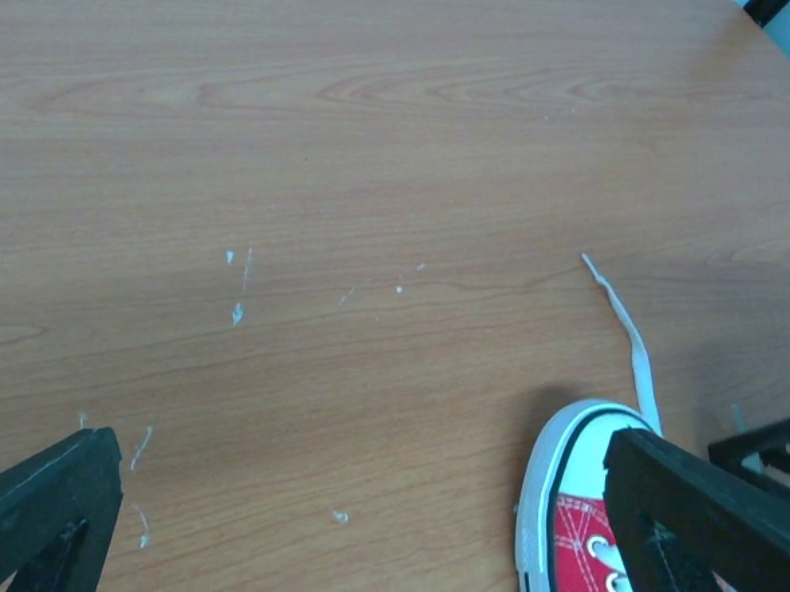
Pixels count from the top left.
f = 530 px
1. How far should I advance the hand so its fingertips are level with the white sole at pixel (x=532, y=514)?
108 mm.
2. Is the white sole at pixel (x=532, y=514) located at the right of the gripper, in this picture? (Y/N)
Y.
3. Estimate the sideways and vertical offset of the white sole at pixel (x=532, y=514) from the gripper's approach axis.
83 mm right, 141 mm down.
